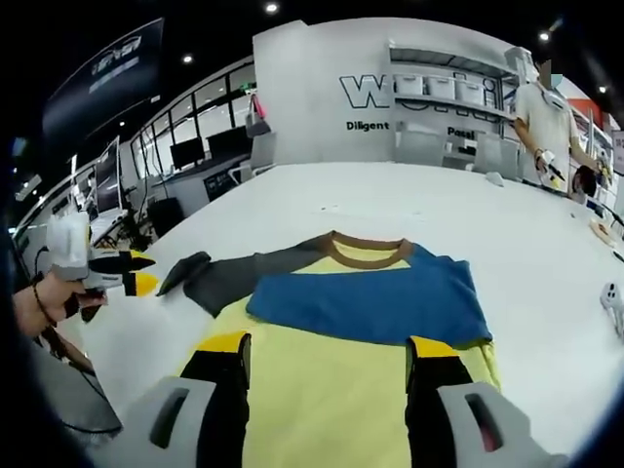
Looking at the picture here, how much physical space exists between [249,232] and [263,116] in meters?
2.488

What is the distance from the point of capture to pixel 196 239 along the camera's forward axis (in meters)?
0.450

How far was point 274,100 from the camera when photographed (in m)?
2.135

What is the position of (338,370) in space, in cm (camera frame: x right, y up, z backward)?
(1.5, -12.5, -17.6)

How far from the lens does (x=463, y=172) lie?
0.785 m

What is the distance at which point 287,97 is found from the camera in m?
2.101

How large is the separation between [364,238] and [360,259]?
0.071 m

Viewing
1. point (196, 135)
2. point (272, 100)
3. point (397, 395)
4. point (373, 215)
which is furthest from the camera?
point (196, 135)

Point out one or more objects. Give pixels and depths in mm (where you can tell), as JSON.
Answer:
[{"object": "dark grey sleeve", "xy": [234, 273], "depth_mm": 317}, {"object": "blue sleeve", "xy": [370, 297], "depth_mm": 250}, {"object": "person", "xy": [546, 117]}]

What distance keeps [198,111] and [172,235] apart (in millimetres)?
4323

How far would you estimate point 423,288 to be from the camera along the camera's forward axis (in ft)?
0.814

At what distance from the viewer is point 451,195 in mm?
531

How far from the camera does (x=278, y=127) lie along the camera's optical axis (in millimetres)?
2329

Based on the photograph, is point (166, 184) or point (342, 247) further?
point (166, 184)

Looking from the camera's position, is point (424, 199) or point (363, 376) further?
point (424, 199)

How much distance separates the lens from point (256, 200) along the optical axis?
62.5 cm

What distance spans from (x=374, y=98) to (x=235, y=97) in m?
2.496

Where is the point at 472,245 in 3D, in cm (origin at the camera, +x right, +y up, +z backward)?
(28.1, -0.2, -31.8)
